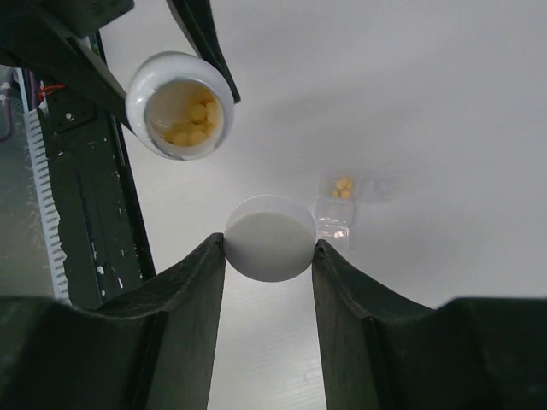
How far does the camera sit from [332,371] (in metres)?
0.096

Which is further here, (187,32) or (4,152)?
(4,152)

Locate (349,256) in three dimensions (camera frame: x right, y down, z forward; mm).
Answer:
(83, 58, 372)

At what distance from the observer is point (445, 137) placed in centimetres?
37.1

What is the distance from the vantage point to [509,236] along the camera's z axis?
0.344 metres

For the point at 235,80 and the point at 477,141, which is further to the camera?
the point at 235,80

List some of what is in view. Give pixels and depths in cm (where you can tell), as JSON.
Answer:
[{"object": "white cap", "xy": [270, 237], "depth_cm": 13.6}, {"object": "clear packet", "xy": [338, 209]}]

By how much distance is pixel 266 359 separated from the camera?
0.373 m

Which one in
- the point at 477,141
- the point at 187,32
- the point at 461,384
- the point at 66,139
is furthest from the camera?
the point at 66,139

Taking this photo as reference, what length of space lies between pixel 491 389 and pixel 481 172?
387 millimetres

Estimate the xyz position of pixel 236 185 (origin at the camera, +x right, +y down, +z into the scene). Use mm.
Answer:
(-47, -23, 410)

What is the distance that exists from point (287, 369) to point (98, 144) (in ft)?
1.239

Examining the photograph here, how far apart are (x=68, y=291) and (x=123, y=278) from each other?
0.078 meters

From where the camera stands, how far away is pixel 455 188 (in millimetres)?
361

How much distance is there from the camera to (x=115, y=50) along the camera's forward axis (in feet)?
1.559

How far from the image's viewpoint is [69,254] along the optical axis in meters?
0.437

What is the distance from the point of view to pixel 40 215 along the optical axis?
45.5cm

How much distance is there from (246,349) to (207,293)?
0.302 meters
